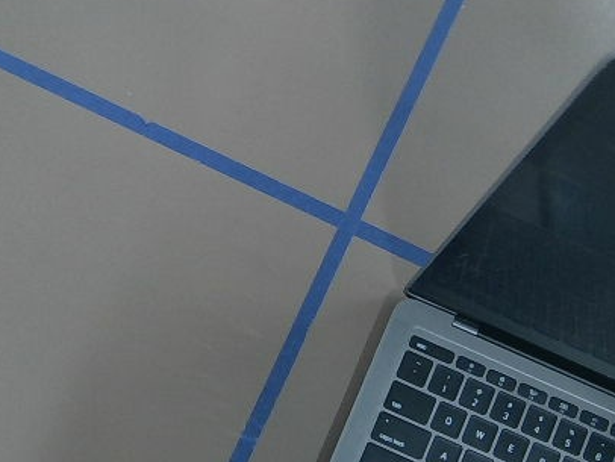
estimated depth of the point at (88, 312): 0.40 m.
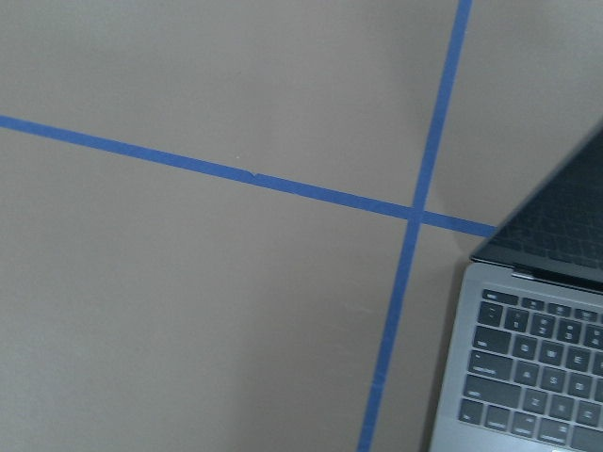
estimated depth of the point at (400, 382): 0.34 m.
